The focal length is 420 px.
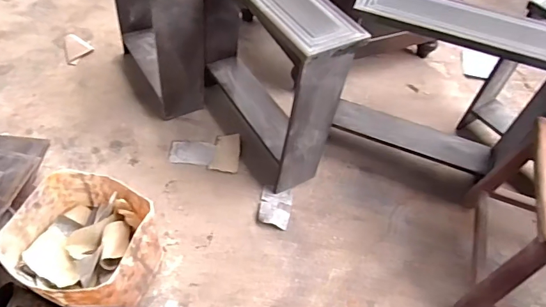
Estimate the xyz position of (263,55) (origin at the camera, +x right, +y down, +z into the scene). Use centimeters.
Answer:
(-3.3, -31.8, 134.1)

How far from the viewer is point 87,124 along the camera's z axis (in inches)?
41.56

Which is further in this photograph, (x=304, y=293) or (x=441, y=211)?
(x=441, y=211)

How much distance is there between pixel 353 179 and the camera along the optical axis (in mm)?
1018

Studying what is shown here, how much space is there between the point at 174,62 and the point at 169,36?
69 millimetres

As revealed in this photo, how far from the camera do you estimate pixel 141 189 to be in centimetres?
94.0

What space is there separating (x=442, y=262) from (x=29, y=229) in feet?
2.630

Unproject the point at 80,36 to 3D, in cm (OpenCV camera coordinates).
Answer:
(-58.3, -35.7, 123.9)

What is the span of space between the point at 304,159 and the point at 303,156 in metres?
0.016

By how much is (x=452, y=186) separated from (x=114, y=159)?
801mm

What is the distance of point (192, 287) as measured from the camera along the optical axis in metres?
0.827

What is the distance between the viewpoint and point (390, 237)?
94.2 centimetres

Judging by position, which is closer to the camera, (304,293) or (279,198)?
(304,293)

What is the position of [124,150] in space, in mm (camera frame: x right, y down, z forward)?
(-356, -7, 1001)

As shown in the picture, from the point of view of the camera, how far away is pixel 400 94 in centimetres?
122.5

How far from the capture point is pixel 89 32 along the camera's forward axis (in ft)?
4.097

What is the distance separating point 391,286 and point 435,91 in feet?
2.075

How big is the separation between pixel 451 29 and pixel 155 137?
0.702m

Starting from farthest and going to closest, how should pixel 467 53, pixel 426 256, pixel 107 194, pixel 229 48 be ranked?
pixel 467 53 → pixel 229 48 → pixel 426 256 → pixel 107 194

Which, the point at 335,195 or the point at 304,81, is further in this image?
the point at 335,195

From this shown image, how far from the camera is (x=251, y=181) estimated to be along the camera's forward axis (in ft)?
3.247

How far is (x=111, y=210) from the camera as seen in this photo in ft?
2.550

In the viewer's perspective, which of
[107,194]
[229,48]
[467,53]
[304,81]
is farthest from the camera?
[467,53]
